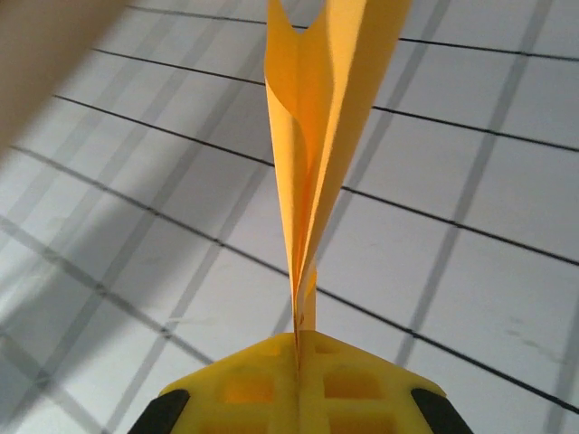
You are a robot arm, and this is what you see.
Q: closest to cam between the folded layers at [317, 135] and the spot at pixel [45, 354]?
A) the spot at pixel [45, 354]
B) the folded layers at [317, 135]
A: B
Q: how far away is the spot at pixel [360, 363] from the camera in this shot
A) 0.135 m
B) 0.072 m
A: B
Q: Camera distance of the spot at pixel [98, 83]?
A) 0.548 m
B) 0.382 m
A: A
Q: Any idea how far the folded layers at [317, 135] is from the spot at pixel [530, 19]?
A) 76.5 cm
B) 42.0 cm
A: B
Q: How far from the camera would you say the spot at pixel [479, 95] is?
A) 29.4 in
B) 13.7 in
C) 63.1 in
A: B
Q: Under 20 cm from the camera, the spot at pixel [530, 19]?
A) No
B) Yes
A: A
